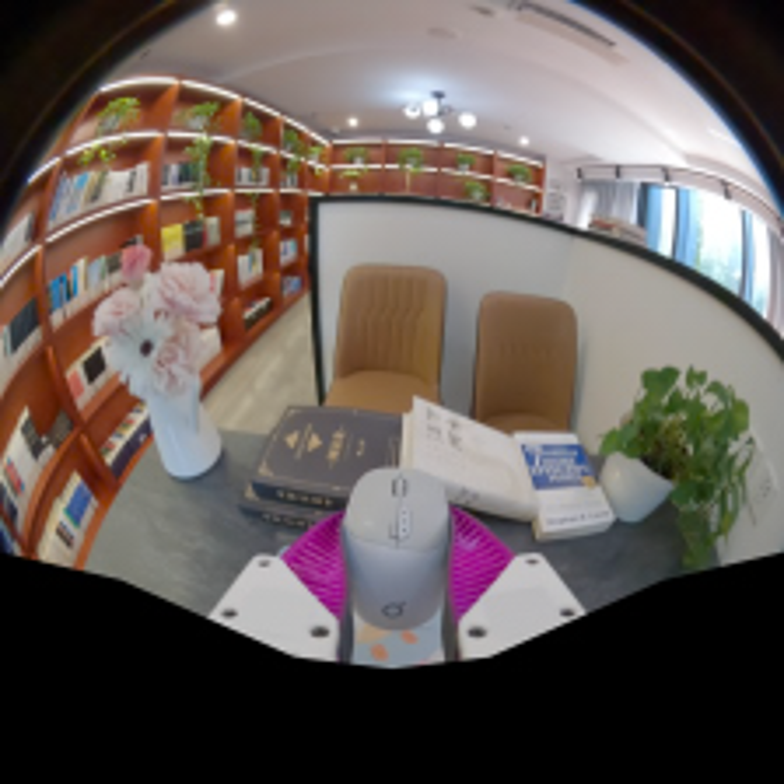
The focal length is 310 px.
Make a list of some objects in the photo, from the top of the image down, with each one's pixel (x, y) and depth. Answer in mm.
green potted plant: [355, 155], 3306 mm
green potted plant: [411, 159], 3289 mm
green potted plant: [463, 162], 3238 mm
green potted plant: [519, 173], 3174 mm
green potted plant: [470, 187], 3437 mm
pink flower: [183, 288], 255 mm
brown leather chair: [390, 334], 1204 mm
brown leather chair: [526, 344], 935 mm
pink flower: [176, 362], 292 mm
white flower vase: [187, 439], 398 mm
black hardcover book: [313, 456], 404 mm
open white book: [481, 467], 394 mm
white flower vase: [631, 488], 340 mm
blue and white book: [572, 498], 392 mm

